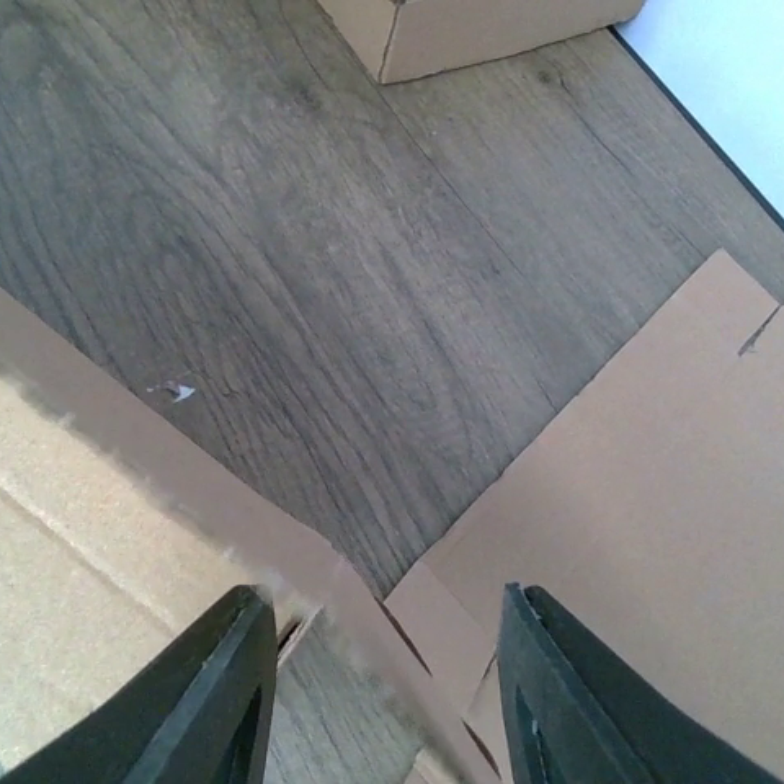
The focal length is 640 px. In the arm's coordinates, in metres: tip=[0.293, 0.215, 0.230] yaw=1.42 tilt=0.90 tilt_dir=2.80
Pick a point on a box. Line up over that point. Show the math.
Box: at (410, 40)
Spot straight below the gripper: (272, 667)
Gap right in the image ≈ 0.058 m
Gap up in the image ≈ 0.381 m
Image right, in the arm's axes = (cos(yaw), sin(yaw)) = (cos(1.42), sin(1.42)) = (0.150, 0.989)
Image up, in the arm's axes = (-sin(yaw), cos(yaw)) = (-0.989, 0.150)
Move = gap right × image right + gap up × image up = 0.058 × (0.150, 0.989) + 0.381 × (-0.989, 0.150) = (-0.368, 0.115) m
Goal = tip + move = (0.293, 0.215) + (-0.368, 0.115) = (-0.075, 0.330) m
Distance to move = √((-0.368)² + 0.115²) = 0.386 m
Lined up before the move (within 0.02 m)? 0.386 ≥ 0.02, so no
